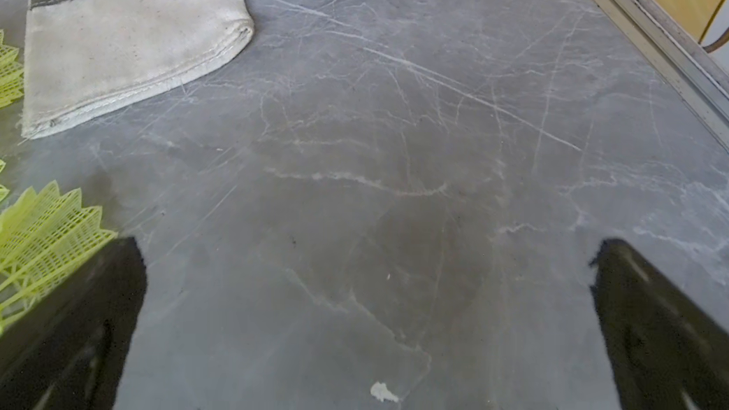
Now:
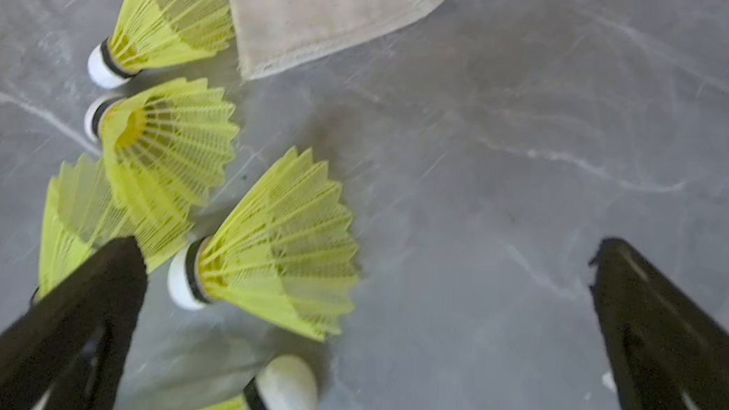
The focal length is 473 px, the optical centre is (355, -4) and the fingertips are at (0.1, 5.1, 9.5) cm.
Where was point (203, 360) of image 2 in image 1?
out of view
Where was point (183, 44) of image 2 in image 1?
out of view
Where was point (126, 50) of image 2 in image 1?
out of view
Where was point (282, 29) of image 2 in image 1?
[77, 83]
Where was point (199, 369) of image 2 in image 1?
out of view
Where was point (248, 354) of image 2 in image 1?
out of view
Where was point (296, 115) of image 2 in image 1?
[80, 170]
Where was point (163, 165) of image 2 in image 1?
out of view
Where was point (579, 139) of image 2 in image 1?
[360, 158]
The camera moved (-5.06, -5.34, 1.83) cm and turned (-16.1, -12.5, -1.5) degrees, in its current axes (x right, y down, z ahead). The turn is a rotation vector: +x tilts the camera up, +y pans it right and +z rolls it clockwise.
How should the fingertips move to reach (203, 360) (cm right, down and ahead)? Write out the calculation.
In image 1: out of view, so can't triangulate
Depth by eye: about 21.3 cm
Right of the camera: about -6.9 cm
Down from the camera: about 15.4 cm
From the fingertips = (right, down, depth) - fingertips = (-6.9, 15.4, 21.3) - (0.1, 5.1, 9.5) = (-7.0, 10.3, 11.8) cm
Is that point where the fingertips would close? no
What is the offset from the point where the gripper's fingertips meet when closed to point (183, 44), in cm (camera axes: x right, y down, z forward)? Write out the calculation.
In image 1: out of view, so can't triangulate
Depth by eye: about 24.3 cm
Right of the camera: about -8.9 cm
Down from the camera: about 2.3 cm
From the fingertips = (right, down, depth) - fingertips = (-8.9, 2.3, 24.3) - (0.1, 5.1, 9.5) = (-9.0, -2.8, 14.8) cm
Is that point where the fingertips would close? no
